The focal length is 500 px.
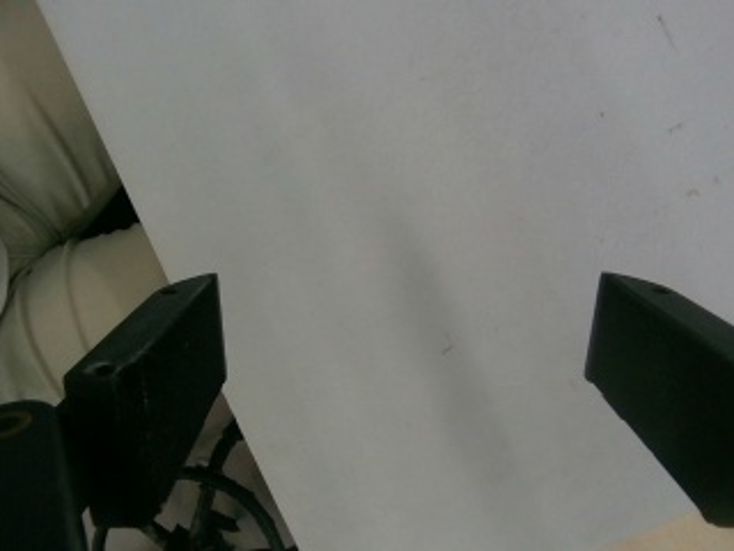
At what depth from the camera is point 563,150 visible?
20.6 cm

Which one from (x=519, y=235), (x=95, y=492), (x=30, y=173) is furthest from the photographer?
(x=30, y=173)

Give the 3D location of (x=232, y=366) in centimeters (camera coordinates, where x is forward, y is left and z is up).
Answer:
(22.2, 6.0, -4.1)

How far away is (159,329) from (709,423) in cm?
8.4

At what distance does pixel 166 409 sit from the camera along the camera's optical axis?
0.075 m

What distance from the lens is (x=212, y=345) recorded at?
9.4 centimetres

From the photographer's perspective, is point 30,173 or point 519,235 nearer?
point 519,235

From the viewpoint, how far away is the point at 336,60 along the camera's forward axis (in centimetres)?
21.4

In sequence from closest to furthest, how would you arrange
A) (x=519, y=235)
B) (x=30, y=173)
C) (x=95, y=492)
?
(x=95, y=492), (x=519, y=235), (x=30, y=173)

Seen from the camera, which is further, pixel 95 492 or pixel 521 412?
pixel 521 412

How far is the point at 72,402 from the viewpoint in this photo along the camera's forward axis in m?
0.066

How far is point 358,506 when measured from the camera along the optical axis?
0.219 meters

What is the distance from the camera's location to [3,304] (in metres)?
0.342

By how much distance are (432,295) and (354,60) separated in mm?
106

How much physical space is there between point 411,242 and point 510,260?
4.2 cm

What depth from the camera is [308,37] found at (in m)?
0.215

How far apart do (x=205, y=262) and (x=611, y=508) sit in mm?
204

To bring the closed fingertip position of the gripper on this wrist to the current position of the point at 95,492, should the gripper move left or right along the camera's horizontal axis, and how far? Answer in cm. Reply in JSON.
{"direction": "left", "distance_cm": 4.5}

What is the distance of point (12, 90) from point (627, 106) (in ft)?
1.260

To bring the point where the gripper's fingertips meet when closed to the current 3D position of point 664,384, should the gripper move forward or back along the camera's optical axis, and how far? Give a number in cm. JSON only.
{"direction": "back", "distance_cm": 2.8}

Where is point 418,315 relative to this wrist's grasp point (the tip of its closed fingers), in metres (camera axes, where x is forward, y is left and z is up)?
(0.101, -0.015, -0.011)

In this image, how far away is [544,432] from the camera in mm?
211

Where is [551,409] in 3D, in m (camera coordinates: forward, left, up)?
(0.211, -0.078, -0.057)

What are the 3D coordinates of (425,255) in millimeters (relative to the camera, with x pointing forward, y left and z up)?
(213, -25, 8)

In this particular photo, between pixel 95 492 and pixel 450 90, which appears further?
pixel 450 90

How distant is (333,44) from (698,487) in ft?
0.660

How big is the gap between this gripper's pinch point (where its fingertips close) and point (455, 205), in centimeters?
10.9
